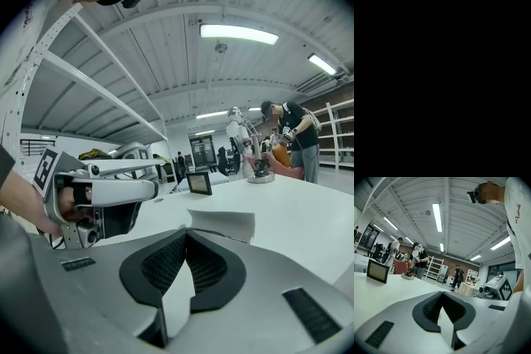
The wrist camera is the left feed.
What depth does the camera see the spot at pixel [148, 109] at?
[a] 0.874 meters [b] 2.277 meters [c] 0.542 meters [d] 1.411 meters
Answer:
d
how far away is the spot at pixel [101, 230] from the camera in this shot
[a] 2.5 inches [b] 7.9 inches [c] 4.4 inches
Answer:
c
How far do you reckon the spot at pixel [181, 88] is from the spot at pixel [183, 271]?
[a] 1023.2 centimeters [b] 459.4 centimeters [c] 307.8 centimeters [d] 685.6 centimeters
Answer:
c
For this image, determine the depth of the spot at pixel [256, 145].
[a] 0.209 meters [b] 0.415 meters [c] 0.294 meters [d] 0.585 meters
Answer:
b
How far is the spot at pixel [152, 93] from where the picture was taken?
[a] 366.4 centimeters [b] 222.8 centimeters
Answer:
b
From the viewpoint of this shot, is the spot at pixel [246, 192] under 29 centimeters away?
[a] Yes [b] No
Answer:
b
